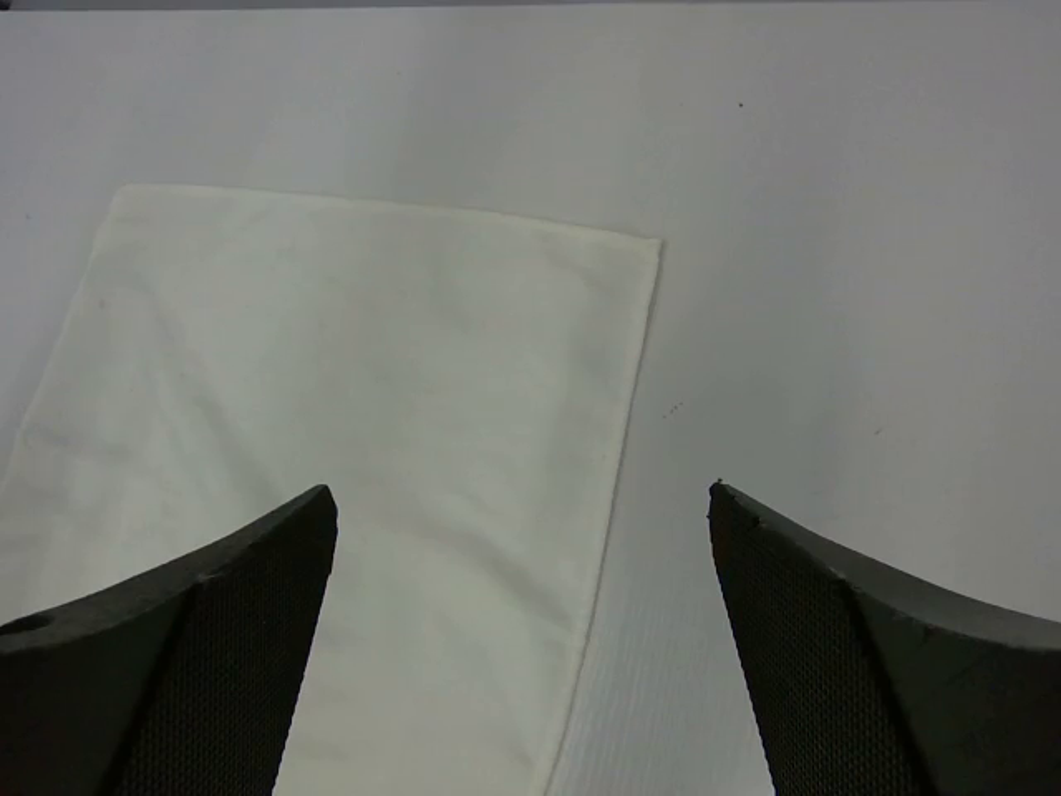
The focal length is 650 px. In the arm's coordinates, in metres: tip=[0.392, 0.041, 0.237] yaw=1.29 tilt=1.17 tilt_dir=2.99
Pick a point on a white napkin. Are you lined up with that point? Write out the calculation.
White napkin: at (428, 364)
Where the gripper would land if lowered vertically: (641, 547)
Offset right in the picture: about -0.131 m
Offset up in the picture: about 0.120 m
Picture right, in the arm's axes = (cos(yaw), sin(yaw)) = (cos(1.29), sin(1.29)) = (0.277, 0.961)
Picture up, in the arm's axes = (-sin(yaw), cos(yaw)) = (-0.961, 0.277)
Move = offset right * picture right + offset up * picture up = -0.131 * (0.277, 0.961) + 0.120 * (-0.961, 0.277) = (-0.152, -0.093) m
Goal = tip + move = (0.392, 0.041) + (-0.152, -0.093) = (0.240, -0.052) m
Length of the move = sqrt((-0.152)^2 + (-0.093)^2) = 0.178 m
Lined up (within 0.02 m)? 0.178 >= 0.02, so no
